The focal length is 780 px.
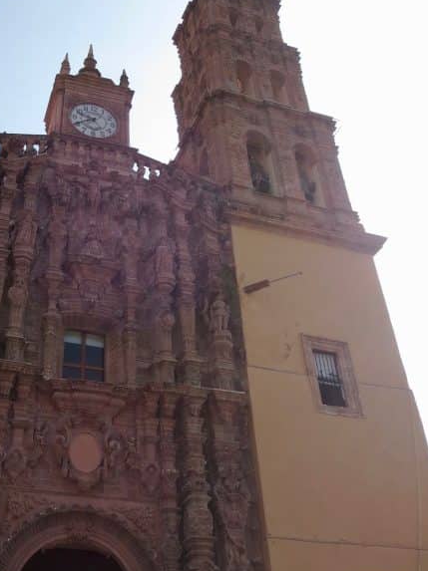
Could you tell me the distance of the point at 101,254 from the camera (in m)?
16.0

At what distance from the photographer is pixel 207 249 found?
17.2 metres

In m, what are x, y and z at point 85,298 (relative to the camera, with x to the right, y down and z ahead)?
(-2.56, 0.26, 15.50)

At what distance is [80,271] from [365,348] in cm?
637

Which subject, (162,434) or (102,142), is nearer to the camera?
(162,434)

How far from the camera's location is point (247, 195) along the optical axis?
1902 centimetres

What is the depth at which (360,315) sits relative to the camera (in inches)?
705

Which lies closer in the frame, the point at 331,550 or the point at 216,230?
the point at 331,550

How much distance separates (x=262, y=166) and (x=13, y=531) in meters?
12.1

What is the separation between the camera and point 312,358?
54.4 ft

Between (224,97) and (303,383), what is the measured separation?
896 centimetres

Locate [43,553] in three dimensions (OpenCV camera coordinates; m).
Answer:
(-3.03, 4.73, 14.13)

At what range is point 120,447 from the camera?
1392 cm

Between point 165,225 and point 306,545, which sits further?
point 165,225

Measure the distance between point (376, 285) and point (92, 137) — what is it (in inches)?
307

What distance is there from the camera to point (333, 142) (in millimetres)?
22157

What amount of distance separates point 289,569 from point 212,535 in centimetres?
141

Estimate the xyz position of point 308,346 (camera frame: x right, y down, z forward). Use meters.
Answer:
(1.96, 1.24, 16.67)

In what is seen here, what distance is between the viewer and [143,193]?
17640 mm

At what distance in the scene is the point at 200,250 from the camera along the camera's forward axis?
1734 centimetres

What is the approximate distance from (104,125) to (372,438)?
10.0 m
